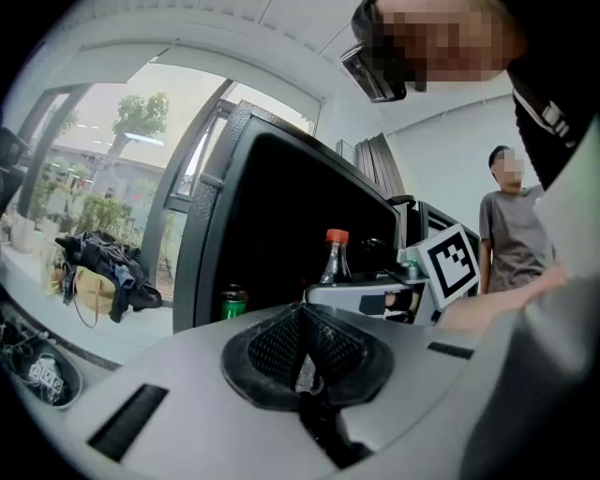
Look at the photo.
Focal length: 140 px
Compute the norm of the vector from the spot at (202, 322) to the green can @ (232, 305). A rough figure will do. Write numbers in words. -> Thirteen centimetres
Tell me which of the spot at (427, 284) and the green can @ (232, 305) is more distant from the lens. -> The green can @ (232, 305)
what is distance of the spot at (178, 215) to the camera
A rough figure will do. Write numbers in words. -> Seventy-five centimetres
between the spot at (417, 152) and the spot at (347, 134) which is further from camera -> The spot at (417, 152)
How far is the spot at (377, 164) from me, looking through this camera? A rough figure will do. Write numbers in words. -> Seventy-seven centimetres
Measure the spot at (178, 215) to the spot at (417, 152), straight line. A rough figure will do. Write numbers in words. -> Two hundred forty-four centimetres
